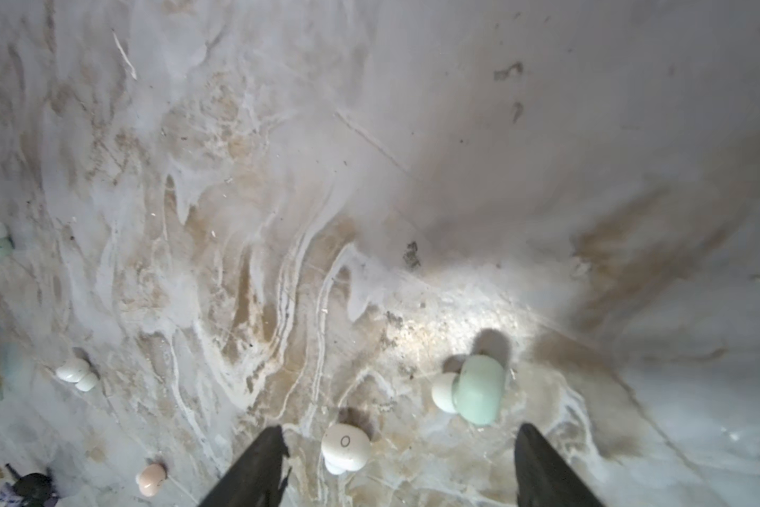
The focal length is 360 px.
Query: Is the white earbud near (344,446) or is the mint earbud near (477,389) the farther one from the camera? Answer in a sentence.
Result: Comparing the mint earbud near (477,389) and the white earbud near (344,446), the more distant object is the white earbud.
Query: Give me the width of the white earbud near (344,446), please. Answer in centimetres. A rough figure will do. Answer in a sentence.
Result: In reality, the white earbud near (344,446) is 2 centimetres wide.
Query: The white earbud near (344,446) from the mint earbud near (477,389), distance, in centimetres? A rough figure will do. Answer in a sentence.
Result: distance from the white earbud near (344,446) to the mint earbud near (477,389) is roughly 7 centimetres
